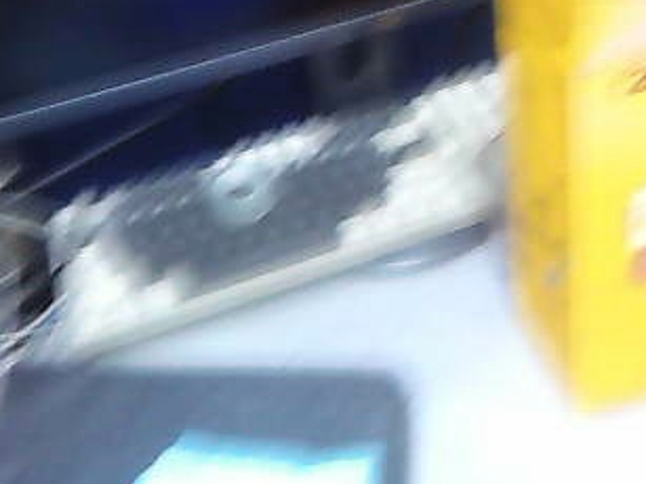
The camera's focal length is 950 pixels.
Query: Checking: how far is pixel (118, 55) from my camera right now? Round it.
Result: Around 0.59m.
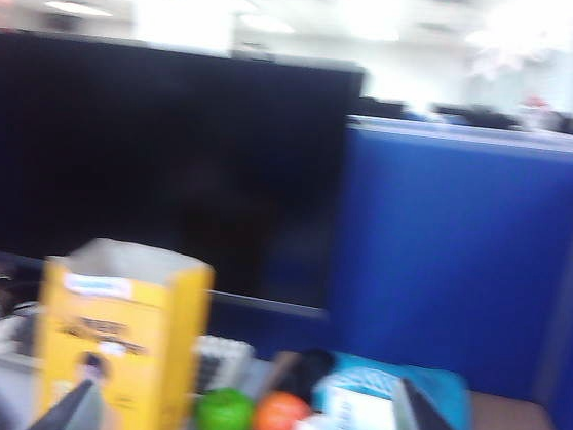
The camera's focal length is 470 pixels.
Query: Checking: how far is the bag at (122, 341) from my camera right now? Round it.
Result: Around 0.49m.
